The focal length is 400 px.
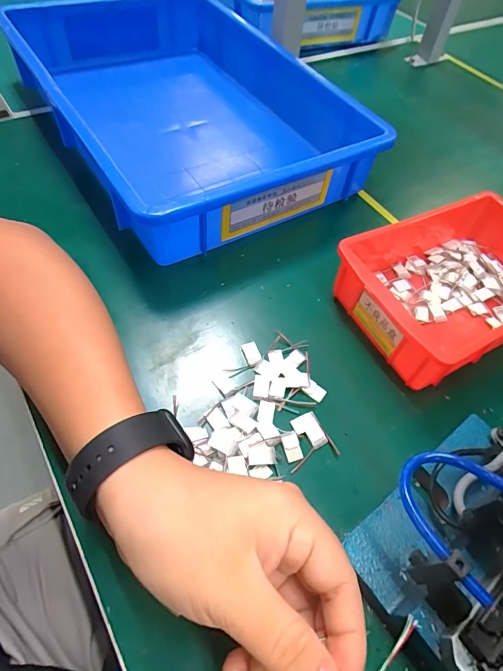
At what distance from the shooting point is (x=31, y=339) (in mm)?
245

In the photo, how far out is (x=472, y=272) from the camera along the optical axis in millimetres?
390

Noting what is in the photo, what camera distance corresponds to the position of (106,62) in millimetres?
556

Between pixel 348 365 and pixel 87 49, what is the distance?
0.541 meters

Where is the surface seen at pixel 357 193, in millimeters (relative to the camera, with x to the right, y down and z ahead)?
(125, -166, 464)

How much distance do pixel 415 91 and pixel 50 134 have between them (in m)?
0.571

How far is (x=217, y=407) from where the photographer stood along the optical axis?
0.305m

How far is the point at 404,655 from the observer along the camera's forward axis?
0.237m

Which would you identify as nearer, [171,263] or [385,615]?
[385,615]

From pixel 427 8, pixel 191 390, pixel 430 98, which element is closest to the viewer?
pixel 191 390

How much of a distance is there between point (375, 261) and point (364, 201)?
12.0 centimetres

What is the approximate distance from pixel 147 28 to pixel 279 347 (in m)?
0.517

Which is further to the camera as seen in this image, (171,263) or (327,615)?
(171,263)

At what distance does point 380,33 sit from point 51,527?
0.911 metres

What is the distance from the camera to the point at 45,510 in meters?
0.437

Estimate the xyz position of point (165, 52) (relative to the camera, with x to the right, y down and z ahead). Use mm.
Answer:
(-128, -421, 594)

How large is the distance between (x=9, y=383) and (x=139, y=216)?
96.4 centimetres

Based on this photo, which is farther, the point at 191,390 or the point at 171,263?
the point at 171,263

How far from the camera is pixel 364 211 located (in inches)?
18.29

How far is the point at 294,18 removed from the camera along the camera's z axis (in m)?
0.531

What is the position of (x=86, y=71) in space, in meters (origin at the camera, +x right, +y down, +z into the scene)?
(-0.219, -0.351, 0.536)

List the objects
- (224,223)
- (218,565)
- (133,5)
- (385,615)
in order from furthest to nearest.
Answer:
(133,5) → (224,223) → (385,615) → (218,565)

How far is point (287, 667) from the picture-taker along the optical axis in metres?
0.162
